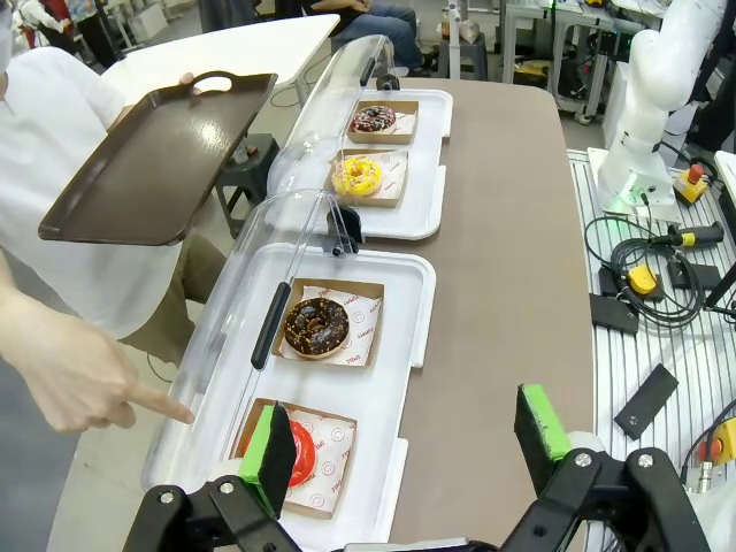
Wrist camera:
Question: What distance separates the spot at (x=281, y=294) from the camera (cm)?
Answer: 40.6 centimetres

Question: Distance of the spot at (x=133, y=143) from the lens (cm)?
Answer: 58.8 centimetres

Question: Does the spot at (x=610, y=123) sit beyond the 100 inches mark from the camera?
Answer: No

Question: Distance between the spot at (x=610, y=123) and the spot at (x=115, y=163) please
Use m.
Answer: 2.351 metres

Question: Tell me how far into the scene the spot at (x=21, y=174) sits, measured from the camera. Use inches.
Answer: 17.8 inches

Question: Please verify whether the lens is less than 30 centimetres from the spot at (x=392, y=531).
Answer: No

